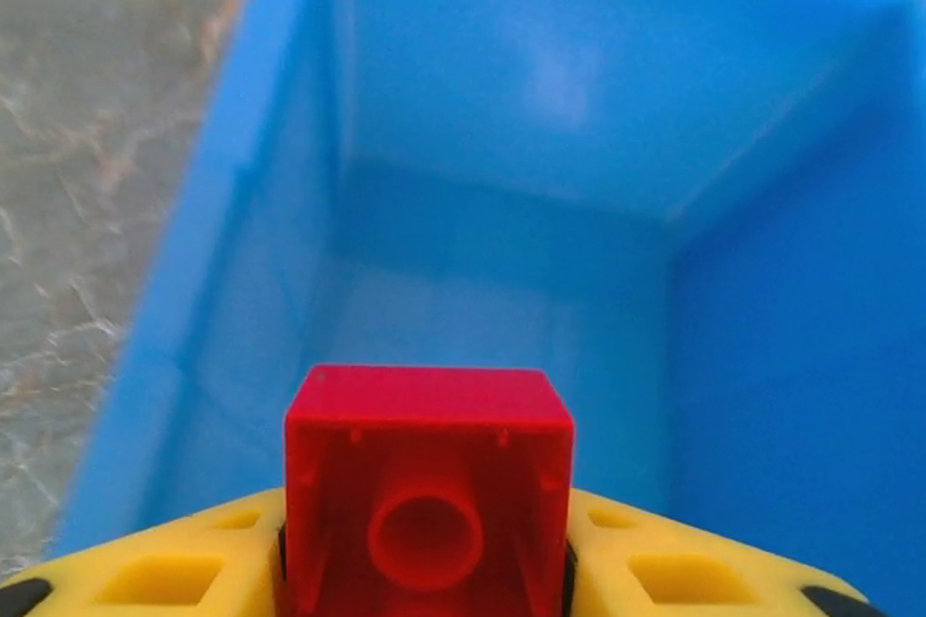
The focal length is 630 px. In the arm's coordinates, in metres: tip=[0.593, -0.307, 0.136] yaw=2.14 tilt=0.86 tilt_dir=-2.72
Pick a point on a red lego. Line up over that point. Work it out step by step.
Red lego: at (430, 474)
Going straight down, the gripper lands at: (421, 517)
Error right in the picture ≈ -0.003 m
Error up in the picture ≈ 0.003 m
Picture right, in the arm's axes = (cos(yaw), sin(yaw)) = (cos(2.14), sin(2.14)) = (-0.539, 0.842)
Picture up, in the arm's axes = (-sin(yaw), cos(yaw)) = (-0.842, -0.539)
Move = error right × picture right + error up × picture up = -0.003 × (-0.539, 0.842) + 0.003 × (-0.842, -0.539) = (-0.001, -0.004) m
New position = tip + move = (0.593, -0.307) + (-0.001, -0.004) = (0.592, -0.311) m
Distance to move = √((-0.001)² + (-0.004)²) = 0.004 m
Lined up to begin with (within 0.02 m)? 0.004 < 0.02, so yes
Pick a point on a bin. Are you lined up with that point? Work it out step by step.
Bin: at (606, 148)
Going straight down, the gripper lands at: (421, 517)
Error right in the picture ≈ 0.072 m
Error up in the picture ≈ 0.116 m
Picture right, in the arm's axes = (cos(yaw), sin(yaw)) = (cos(2.14), sin(2.14)) = (-0.539, 0.842)
Picture up, in the arm's axes = (-sin(yaw), cos(yaw)) = (-0.842, -0.539)
Move = error right × picture right + error up × picture up = 0.072 × (-0.539, 0.842) + 0.116 × (-0.842, -0.539) = (-0.136, -0.002) m
New position = tip + move = (0.593, -0.307) + (-0.136, -0.002) = (0.457, -0.309) m
Distance to move = √((-0.136)² + (-0.002)²) = 0.136 m
Lined up (within 0.02 m)? 0.136 ≥ 0.02, so no
